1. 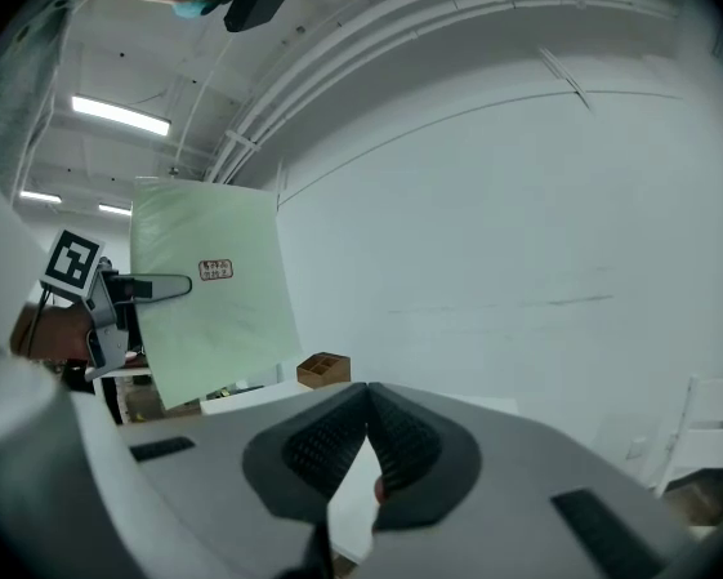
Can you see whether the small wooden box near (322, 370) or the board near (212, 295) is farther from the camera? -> The small wooden box sits farther back.
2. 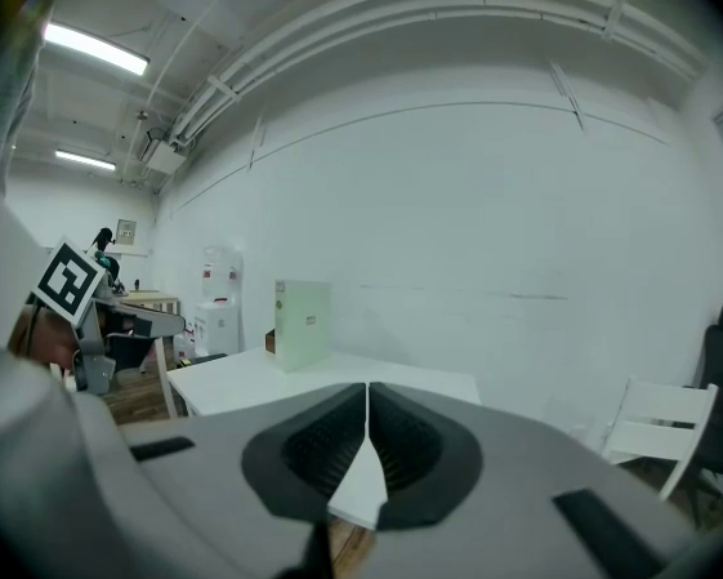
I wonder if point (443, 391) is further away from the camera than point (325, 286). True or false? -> false
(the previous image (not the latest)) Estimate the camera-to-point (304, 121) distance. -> Looks like 180.0 cm.
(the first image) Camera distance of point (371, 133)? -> 118.1 cm, roughly.
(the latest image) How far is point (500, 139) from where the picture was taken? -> The camera is 71.7 cm from point (500, 139).
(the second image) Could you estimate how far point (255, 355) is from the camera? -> Point (255, 355) sits about 75.5 cm away.
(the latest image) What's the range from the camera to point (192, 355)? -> Around 144.7 cm.
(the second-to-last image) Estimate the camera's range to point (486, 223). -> Somewhere near 75.0 cm.
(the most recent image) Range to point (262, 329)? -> It's 136.7 cm away.
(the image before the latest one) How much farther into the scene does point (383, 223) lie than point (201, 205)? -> 81.9 cm.
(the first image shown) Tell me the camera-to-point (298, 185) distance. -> 163.4 cm, roughly.
